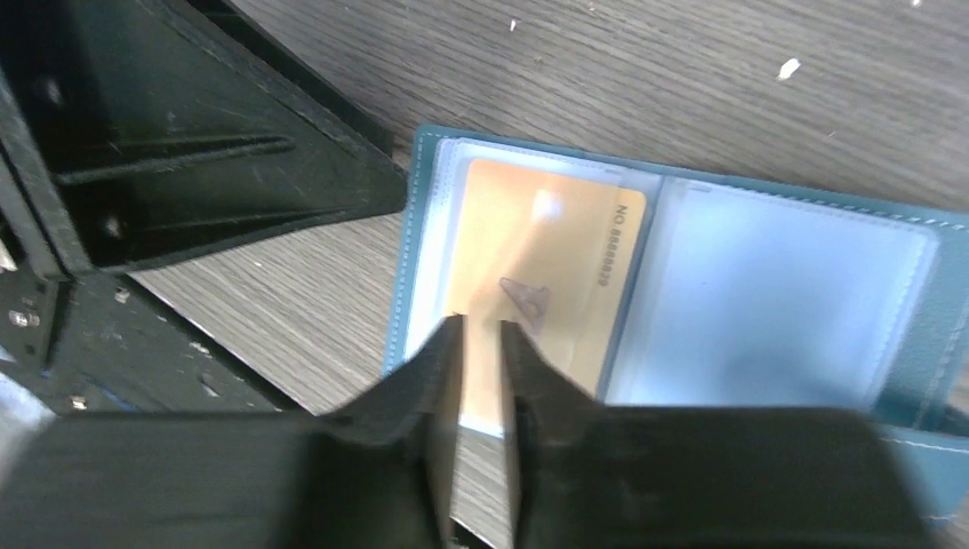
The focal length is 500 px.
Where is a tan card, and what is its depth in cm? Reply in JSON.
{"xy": [550, 223], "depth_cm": 15.6}
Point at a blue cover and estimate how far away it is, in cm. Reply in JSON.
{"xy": [927, 428], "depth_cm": 13.2}
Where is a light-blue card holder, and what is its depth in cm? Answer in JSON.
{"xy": [795, 303], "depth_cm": 13.6}
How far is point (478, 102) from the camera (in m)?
0.17
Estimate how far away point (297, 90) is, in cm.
12.3
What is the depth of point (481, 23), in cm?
16.0
